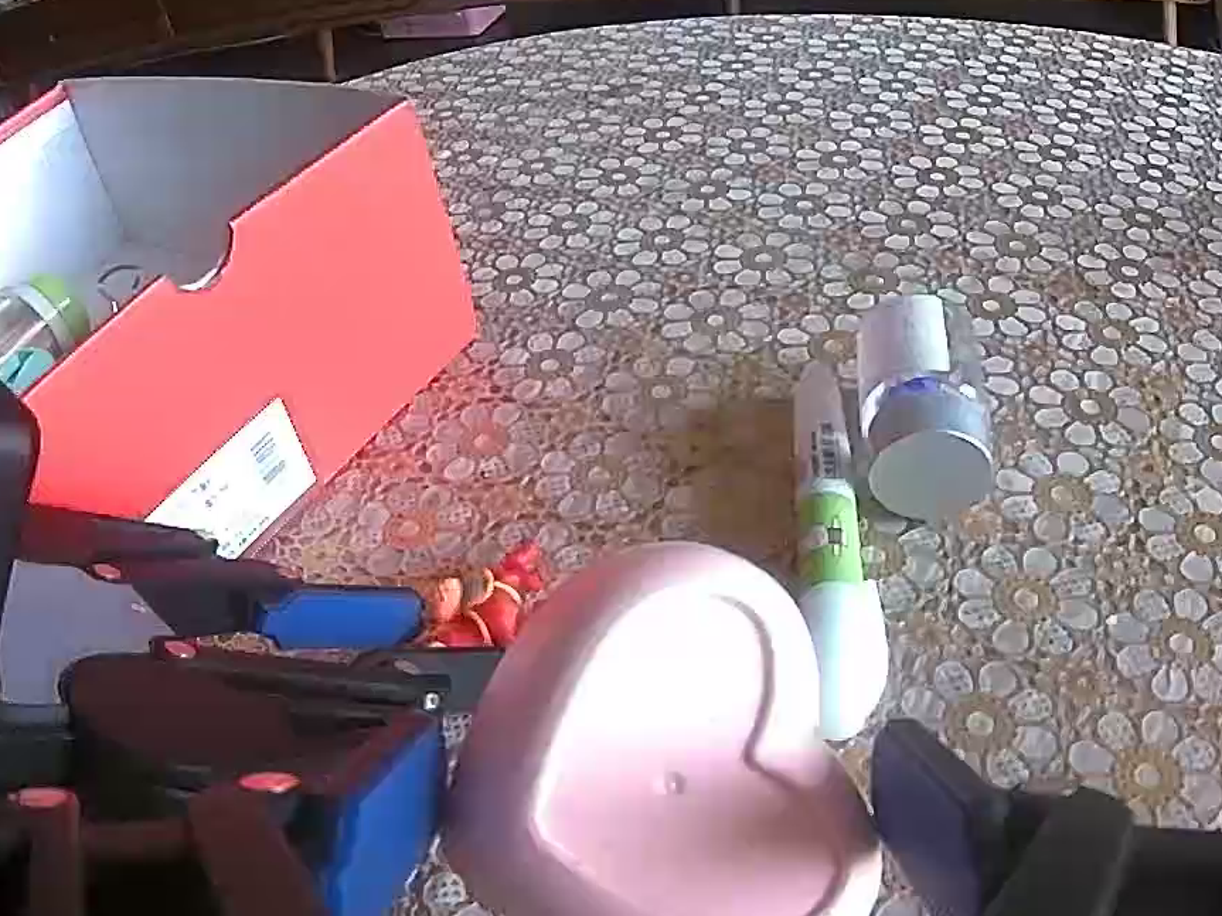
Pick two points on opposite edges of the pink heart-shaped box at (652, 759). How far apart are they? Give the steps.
Real size ≈ 5.5 cm
Endpoints: (487, 688), (880, 858)
Size in pixels = √((880 − 487)² + (858 − 688)²) = 428 px
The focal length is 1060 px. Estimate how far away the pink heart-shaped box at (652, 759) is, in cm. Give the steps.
Depth = focal length × real size ÷ size in pixels = 1060 × 5.5 ÷ 428 = 13.6 cm
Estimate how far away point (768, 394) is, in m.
0.376
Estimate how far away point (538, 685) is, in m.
0.129
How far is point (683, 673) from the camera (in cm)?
13.2
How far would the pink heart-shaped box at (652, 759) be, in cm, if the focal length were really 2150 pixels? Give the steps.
Depth = focal length × real size ÷ size in pixels = 2150 × 5.5 ÷ 428 = 27.6 cm
